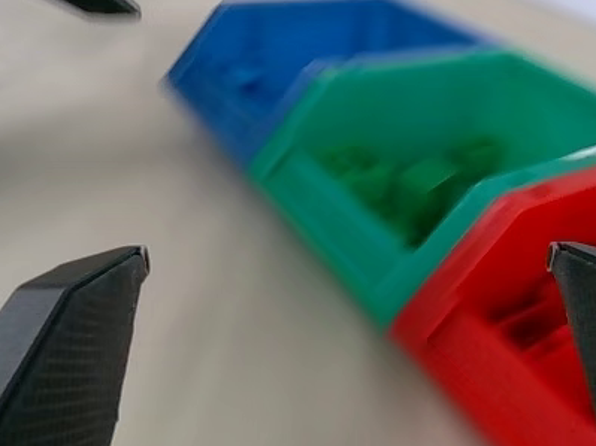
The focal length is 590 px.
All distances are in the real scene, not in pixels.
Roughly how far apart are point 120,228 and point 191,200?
42mm

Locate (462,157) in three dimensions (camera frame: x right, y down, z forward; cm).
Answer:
(9.8, -3.9, 34.9)

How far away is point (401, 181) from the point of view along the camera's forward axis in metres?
0.294

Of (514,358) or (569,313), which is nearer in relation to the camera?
(569,313)

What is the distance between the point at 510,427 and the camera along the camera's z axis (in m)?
0.192

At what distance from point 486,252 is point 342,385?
0.076 m

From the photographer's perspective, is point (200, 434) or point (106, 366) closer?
point (106, 366)

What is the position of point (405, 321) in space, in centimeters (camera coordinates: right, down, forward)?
(4.0, 3.6, 21.7)

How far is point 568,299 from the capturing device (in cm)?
9.7

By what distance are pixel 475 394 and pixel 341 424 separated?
1.96 inches

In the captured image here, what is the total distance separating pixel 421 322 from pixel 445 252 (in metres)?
0.027

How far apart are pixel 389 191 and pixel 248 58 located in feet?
0.504

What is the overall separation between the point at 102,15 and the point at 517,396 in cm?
28.1

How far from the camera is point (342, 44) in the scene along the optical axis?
42.5cm

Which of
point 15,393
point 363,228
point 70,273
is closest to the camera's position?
point 15,393

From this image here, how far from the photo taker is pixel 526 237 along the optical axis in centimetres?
21.3

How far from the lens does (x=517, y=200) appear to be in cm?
20.8

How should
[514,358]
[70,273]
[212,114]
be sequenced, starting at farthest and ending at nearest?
[212,114]
[514,358]
[70,273]

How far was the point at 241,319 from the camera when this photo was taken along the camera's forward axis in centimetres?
25.4

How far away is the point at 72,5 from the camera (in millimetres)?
314

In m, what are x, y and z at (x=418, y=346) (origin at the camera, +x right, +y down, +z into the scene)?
(0.044, 0.045, 0.215)

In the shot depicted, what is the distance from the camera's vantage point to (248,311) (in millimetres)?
258
